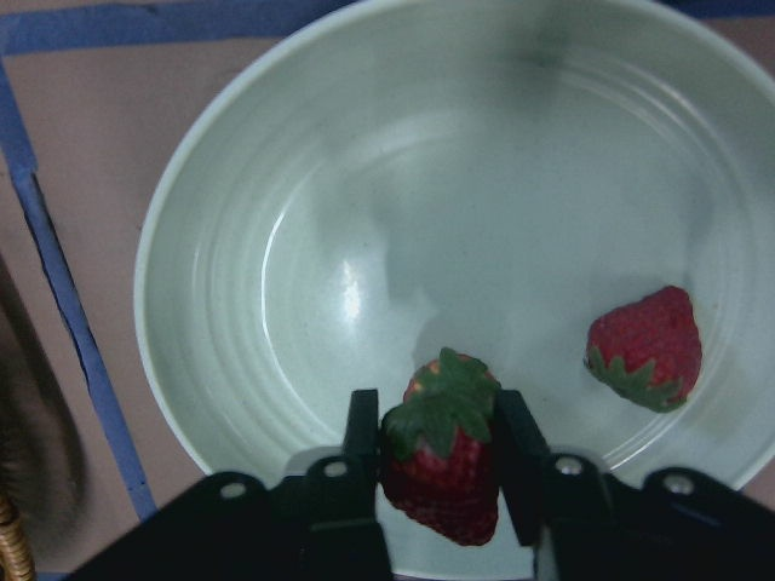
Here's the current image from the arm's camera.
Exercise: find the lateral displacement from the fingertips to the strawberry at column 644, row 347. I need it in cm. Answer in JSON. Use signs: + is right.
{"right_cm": 5.6}

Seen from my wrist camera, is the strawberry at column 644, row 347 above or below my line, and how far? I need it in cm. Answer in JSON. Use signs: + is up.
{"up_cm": 2.3}

